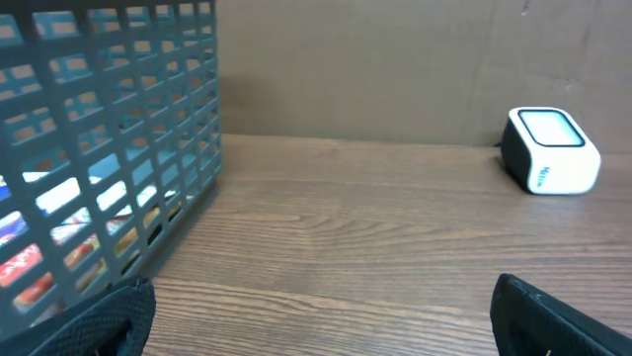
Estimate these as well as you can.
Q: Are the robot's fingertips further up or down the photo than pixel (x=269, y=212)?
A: down
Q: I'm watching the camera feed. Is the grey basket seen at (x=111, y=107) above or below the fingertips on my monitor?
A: above
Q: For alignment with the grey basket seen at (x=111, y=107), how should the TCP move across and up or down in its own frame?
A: left: 0.134 meters, up: 0.022 meters
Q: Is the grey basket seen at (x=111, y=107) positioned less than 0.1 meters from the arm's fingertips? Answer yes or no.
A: no
